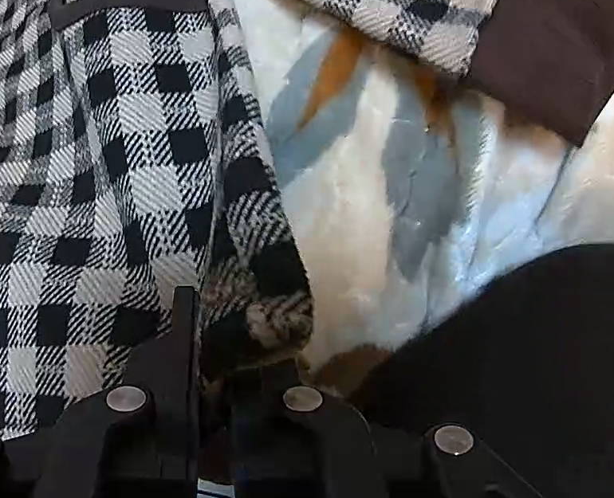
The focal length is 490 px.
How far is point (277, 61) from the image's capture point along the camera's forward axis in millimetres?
174

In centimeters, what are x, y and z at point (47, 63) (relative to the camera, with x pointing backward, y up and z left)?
(-19.4, 8.6, 12.0)

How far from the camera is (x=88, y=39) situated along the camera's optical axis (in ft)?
0.564

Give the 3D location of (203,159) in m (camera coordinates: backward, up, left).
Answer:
(-0.153, 0.029, 0.033)

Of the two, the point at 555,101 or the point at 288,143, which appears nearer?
the point at 555,101

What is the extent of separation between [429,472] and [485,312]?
3.51 inches

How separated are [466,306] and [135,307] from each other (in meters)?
0.103

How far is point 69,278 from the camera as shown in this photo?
138mm

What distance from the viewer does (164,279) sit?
13.5 centimetres

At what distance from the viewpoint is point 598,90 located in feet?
0.442

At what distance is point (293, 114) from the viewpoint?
0.546 ft

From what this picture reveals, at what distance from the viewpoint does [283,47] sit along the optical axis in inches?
6.92

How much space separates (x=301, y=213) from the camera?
16.4cm

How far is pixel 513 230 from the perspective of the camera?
0.154 metres

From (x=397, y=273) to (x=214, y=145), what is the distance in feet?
0.243

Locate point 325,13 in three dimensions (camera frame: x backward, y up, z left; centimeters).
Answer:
(-17.1, 8.8, -1.0)

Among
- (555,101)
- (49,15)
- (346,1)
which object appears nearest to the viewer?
(555,101)

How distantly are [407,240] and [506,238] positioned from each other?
34mm

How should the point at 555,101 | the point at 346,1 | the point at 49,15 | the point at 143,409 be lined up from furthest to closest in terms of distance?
the point at 49,15
the point at 346,1
the point at 555,101
the point at 143,409

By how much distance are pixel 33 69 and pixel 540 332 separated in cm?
24.1

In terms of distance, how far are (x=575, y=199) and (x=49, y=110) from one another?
21.0 centimetres

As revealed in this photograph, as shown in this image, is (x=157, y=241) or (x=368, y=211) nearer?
(x=157, y=241)

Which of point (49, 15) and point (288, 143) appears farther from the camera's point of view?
point (49, 15)
